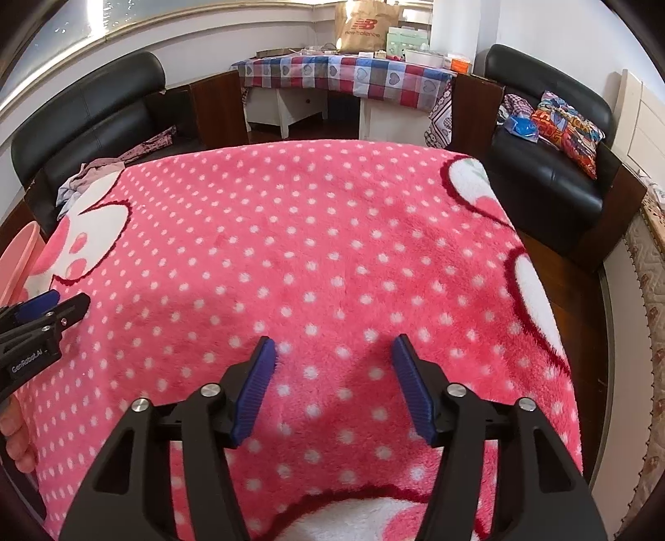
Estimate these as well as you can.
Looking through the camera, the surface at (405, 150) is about 21.5 cm away.
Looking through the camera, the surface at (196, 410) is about 6.2 cm away.
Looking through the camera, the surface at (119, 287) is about 14.1 cm away.
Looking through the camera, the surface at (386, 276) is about 14.7 cm away.
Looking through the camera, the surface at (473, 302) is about 13.1 cm away.
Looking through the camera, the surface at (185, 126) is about 60.9 cm away.
